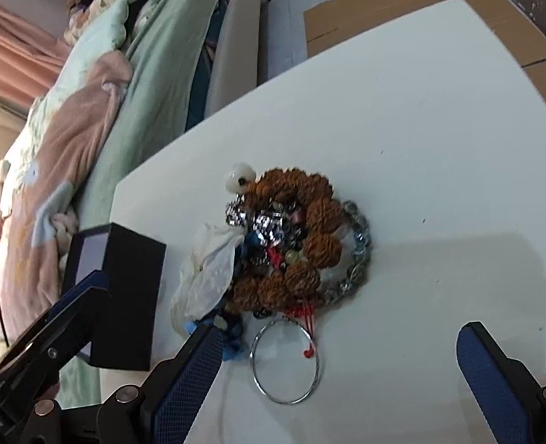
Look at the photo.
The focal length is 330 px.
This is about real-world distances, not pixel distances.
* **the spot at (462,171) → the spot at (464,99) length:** 5.0 cm
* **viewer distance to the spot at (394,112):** 19.0 cm
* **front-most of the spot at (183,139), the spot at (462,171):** the spot at (462,171)
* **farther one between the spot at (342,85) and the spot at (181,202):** the spot at (181,202)
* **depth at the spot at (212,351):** 10.6 cm
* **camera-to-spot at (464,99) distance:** 16.1 cm
